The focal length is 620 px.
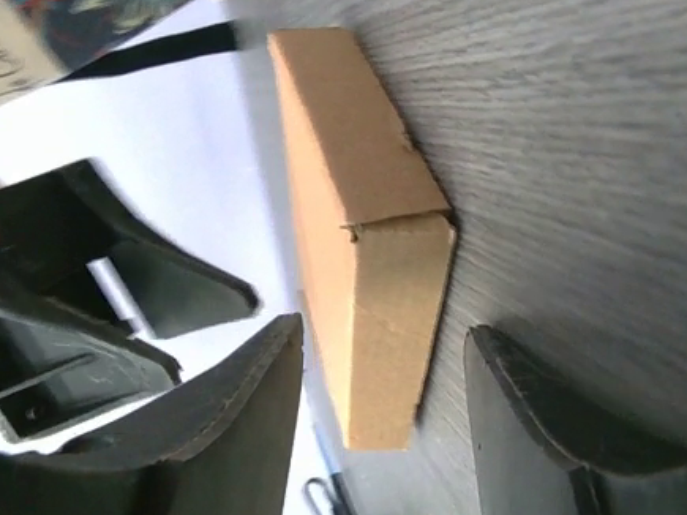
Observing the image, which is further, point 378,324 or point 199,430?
point 378,324

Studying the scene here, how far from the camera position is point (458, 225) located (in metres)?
0.144

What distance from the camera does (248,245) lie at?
75.7cm

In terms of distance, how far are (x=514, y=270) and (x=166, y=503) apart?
0.268 feet

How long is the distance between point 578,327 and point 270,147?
447 millimetres

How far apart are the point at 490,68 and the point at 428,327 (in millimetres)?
82

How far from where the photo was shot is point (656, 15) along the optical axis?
0.222ft

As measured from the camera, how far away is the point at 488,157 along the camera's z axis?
0.395 ft

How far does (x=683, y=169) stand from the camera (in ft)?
0.227

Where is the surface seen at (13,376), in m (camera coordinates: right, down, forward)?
(-0.138, 0.050, 0.270)

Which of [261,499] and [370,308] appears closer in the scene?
[261,499]

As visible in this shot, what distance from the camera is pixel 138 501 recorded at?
55 millimetres

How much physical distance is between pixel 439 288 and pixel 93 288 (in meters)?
0.212

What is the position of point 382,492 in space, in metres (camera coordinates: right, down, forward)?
(0.025, 0.144, 0.379)

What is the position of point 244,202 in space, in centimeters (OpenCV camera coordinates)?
(-11.6, -6.4, 74.1)

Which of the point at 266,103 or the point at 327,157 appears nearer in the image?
the point at 327,157

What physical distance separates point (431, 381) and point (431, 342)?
2.9cm

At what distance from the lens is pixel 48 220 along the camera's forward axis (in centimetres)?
30.8

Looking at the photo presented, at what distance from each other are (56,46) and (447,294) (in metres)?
0.354

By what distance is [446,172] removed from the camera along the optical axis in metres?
0.145

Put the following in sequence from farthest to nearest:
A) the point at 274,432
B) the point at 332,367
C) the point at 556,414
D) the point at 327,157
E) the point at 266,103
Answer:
the point at 266,103 → the point at 332,367 → the point at 327,157 → the point at 274,432 → the point at 556,414

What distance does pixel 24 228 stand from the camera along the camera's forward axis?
297 millimetres

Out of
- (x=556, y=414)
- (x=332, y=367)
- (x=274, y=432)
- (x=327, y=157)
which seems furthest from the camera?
(x=332, y=367)
